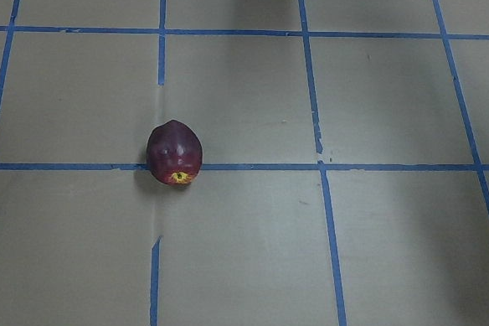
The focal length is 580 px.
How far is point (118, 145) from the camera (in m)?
0.87
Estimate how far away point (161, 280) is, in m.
0.77
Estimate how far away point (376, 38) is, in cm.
98.6
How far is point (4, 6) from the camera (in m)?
0.98
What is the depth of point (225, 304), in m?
0.77
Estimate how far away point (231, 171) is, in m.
0.85
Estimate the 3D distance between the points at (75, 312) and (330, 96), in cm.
48.7
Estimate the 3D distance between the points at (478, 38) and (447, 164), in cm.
24.9
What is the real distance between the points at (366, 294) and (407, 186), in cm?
17.5
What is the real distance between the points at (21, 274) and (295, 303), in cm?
36.4
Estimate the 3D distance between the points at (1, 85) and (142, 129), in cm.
23.5
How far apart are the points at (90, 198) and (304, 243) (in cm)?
30.6
